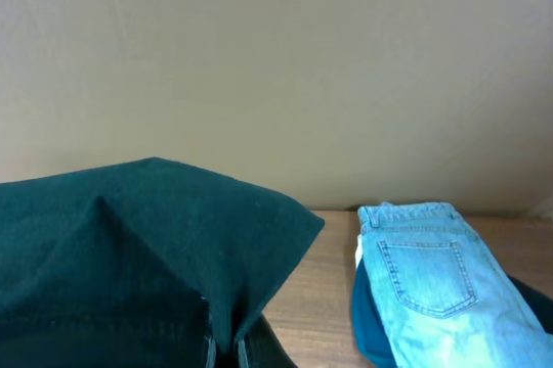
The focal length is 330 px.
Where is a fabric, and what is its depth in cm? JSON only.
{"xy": [459, 321], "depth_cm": 47.5}
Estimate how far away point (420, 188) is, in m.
0.613
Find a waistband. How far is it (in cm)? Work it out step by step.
Location: (386, 213)
Endpoints: (360, 216), (453, 207)
Span in the image = √((453 − 360)² + (216 − 207)²) = 93 px
Actual span ≈ 17.7 cm
Depth = focal length × actual span ÷ span in the image = 330 × 17.7 ÷ 93 = 62.8 cm
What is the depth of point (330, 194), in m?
0.639
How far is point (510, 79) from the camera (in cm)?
42.5
